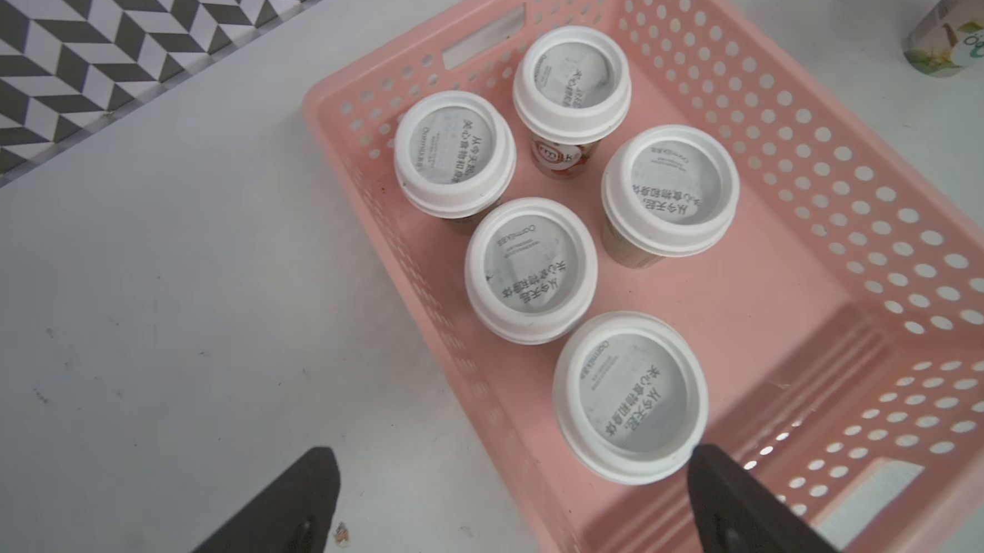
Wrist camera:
Which way, up or down in the image, would the yogurt cup at (571, 79) have to slide to end up at the basket at (834, 313)? down
Is the yogurt cup at (571, 79) positioned on the right or on the left of the basket at (834, 313), as seen in the image? left
From the camera's view, to reach the white-lidded cup at (530, 255), which way must the basket at (834, 313) travel horizontally? left
The white-lidded cup at (530, 255) stays where it is. Does the yogurt cup at (571, 79) need to move up or down in the image to get there? down
